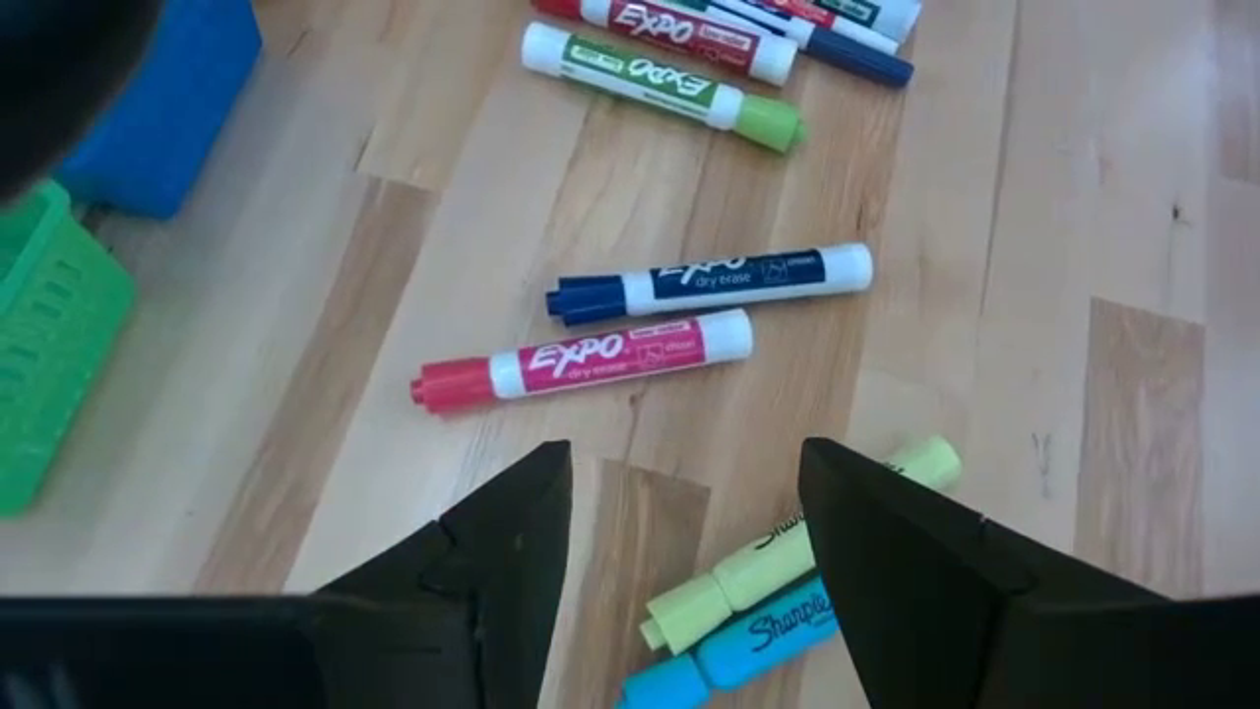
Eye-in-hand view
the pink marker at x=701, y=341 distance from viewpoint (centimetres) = 22.6
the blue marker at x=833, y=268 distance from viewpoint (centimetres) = 23.6
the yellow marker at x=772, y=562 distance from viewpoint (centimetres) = 20.6
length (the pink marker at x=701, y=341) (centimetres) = 12.0
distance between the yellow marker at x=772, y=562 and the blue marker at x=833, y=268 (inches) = 4.2
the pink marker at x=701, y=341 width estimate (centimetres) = 1.6
